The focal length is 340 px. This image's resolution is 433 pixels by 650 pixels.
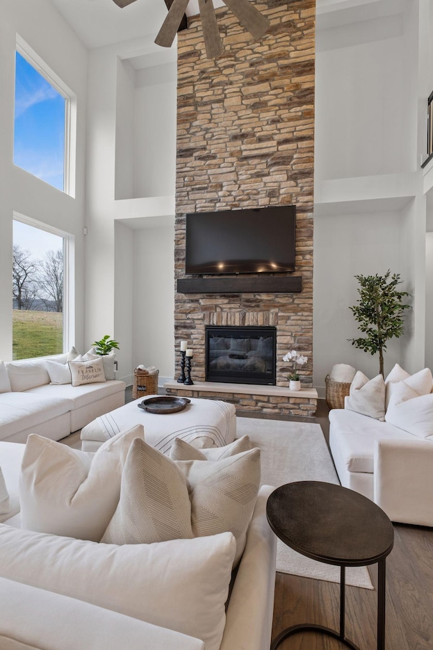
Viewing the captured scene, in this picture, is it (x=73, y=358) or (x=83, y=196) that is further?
(x=83, y=196)

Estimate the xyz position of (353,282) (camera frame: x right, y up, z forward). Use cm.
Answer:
(206, 64, 510)

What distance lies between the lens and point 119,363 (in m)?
5.64

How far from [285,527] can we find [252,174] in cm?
452

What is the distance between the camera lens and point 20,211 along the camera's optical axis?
4224 mm

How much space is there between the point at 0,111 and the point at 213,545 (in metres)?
5.01

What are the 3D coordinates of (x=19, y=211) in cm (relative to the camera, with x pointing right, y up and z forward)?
(-247, 142, 420)

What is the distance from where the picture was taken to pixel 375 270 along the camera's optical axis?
198 inches

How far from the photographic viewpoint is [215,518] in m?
0.86

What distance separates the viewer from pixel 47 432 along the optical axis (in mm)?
3050

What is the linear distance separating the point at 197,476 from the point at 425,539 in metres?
1.67

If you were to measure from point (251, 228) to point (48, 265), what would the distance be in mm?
3000

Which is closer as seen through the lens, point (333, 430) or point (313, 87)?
point (333, 430)

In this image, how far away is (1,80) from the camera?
3903 millimetres

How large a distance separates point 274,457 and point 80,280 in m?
4.18

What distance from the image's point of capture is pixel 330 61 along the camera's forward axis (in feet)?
16.6

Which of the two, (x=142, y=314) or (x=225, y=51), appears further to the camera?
(x=142, y=314)

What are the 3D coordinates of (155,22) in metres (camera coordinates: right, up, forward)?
(-0.90, 4.45, 4.95)

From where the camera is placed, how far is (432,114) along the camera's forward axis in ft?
13.2

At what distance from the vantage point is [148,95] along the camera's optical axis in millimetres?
5895

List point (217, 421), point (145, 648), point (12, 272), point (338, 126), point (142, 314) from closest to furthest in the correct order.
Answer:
point (145, 648)
point (217, 421)
point (12, 272)
point (338, 126)
point (142, 314)

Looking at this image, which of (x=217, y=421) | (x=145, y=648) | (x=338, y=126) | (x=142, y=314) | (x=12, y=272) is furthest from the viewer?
(x=142, y=314)

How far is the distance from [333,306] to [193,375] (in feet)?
7.80
